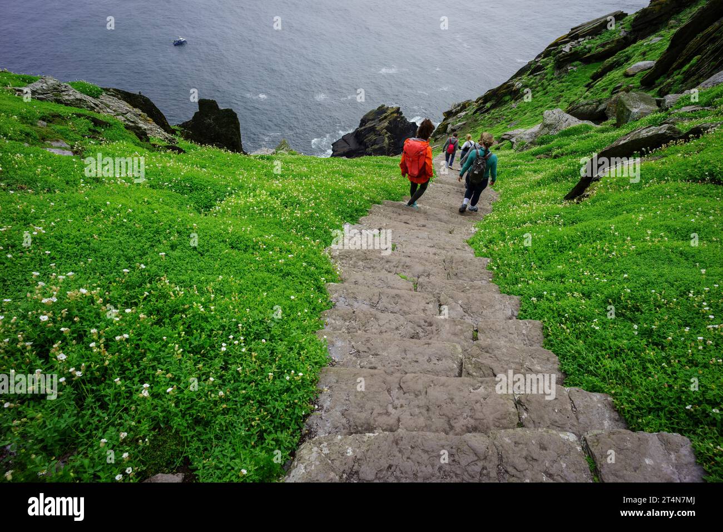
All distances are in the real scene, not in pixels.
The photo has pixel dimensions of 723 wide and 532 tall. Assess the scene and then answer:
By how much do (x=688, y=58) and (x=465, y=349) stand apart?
139 ft

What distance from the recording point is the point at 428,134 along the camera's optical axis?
15.0 metres

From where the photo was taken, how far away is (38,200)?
30.1 feet

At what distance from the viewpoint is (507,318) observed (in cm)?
914

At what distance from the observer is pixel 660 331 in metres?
7.41

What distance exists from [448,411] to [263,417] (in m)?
3.21

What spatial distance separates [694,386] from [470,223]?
41.4 ft

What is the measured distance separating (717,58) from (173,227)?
4100cm

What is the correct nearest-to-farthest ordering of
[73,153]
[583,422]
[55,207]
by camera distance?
[583,422] → [55,207] → [73,153]

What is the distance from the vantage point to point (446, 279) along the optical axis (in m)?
11.0

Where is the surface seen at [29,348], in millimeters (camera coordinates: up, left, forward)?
(-1302, 5221, 5262)

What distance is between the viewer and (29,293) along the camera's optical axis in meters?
6.07

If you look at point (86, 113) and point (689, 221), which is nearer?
point (689, 221)

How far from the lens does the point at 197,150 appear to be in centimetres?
2098

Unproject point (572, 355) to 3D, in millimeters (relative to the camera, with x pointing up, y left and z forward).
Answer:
(-2003, -4710, 7492)

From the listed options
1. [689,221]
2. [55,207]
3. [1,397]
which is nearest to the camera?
[1,397]

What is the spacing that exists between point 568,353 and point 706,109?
23567 millimetres

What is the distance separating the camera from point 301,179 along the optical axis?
1777 centimetres

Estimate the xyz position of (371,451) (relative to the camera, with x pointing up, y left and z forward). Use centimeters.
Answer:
(-276, -14, 498)

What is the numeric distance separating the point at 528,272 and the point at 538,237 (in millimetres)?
2624

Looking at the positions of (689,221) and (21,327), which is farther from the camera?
(689,221)

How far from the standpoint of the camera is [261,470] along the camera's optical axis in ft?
16.3
